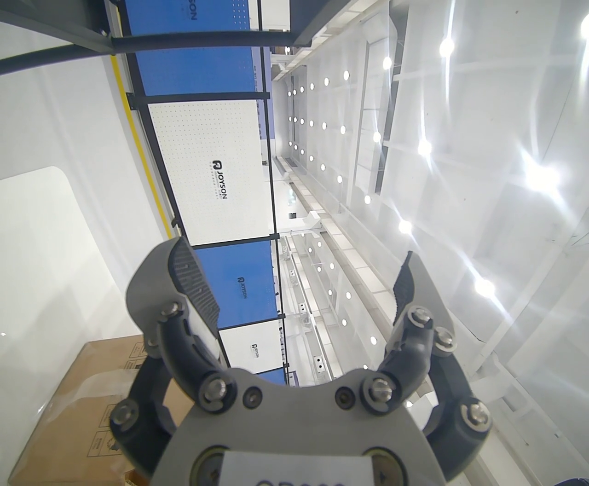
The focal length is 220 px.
1. Which is further into the scene, point (491,392) or point (108,206)? Tell me briefly.
From the camera's viewpoint, the farther of point (491,392) and point (108,206) is point (491,392).
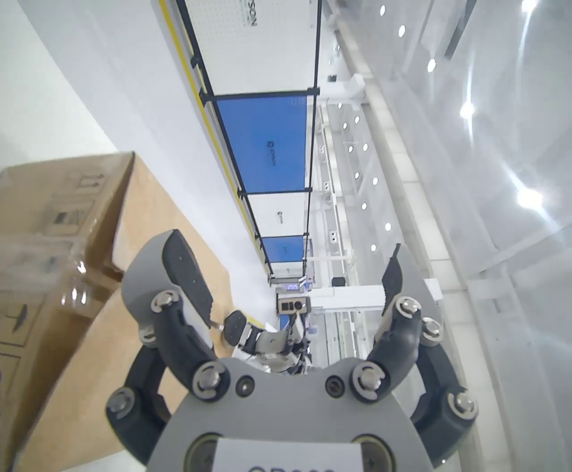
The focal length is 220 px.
2. Which is further into the scene, point (103,120) or point (238,205)? Tell me briefly.
From the camera's viewpoint, the farther of point (103,120) and point (238,205) is point (238,205).
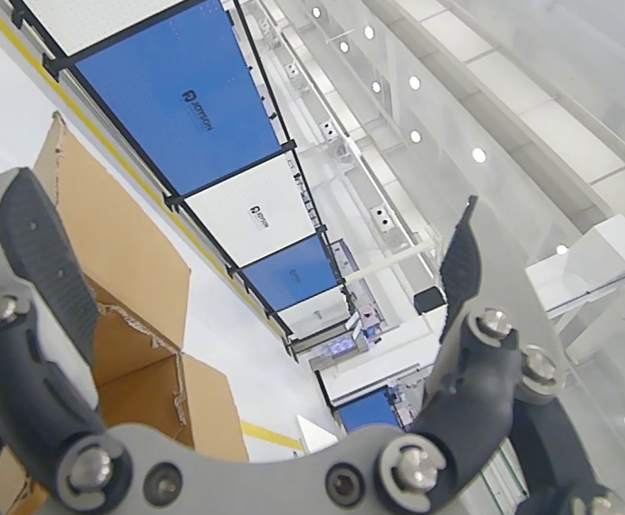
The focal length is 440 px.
3. Which is further into the scene, point (299,255) or point (199,4)? Tell me briefly.
From the camera's viewpoint, the farther of point (299,255) and point (199,4) is point (299,255).
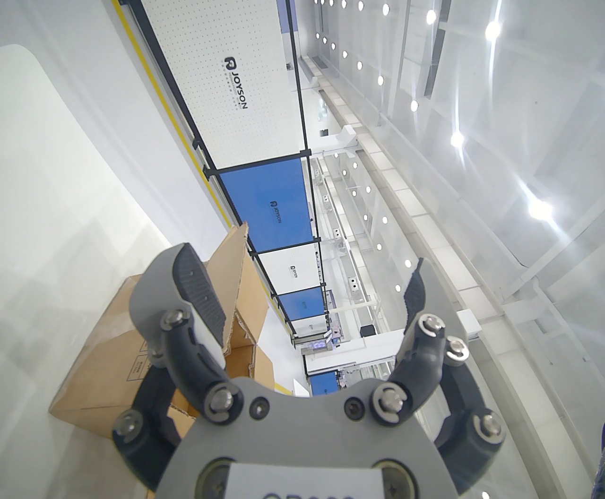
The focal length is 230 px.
4. Which is further into the scene, point (210,197) or point (338,363)? Tell me briefly.
From the camera's viewpoint, the farther of point (210,197) and point (338,363) is point (338,363).
